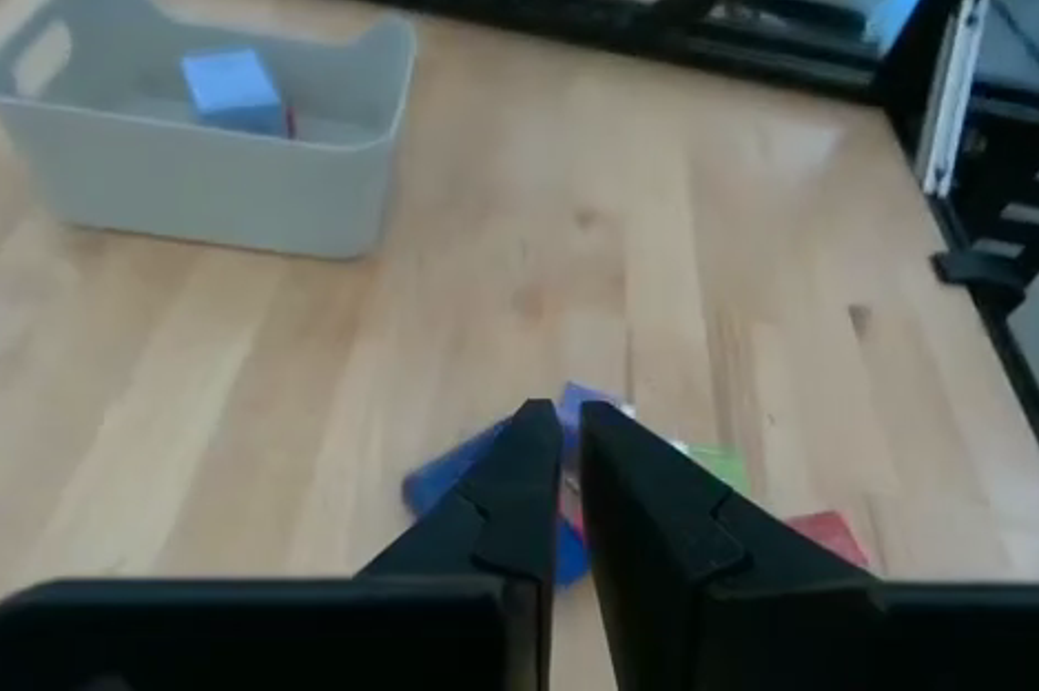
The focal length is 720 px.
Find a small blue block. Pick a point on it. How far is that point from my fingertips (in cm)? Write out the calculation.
Where the fingertips would meet: at (566, 423), depth: about 11.0 cm
Small blue block: at (235, 96), depth: about 39.0 cm
Ahead = object depth - fingertip depth = 39.0 - 11.0 = 28.0 cm
Right of the fingertips: about -15.4 cm
Down from the fingertips: about -12.9 cm
Total distance = sqrt(ahead^2 + right^2 + down^2) = sqrt(28.0^2 + (-15.4)^2 + (-12.9)^2) = 34.5 cm
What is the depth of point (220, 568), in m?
0.28
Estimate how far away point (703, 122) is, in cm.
55.0
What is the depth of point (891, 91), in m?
0.59
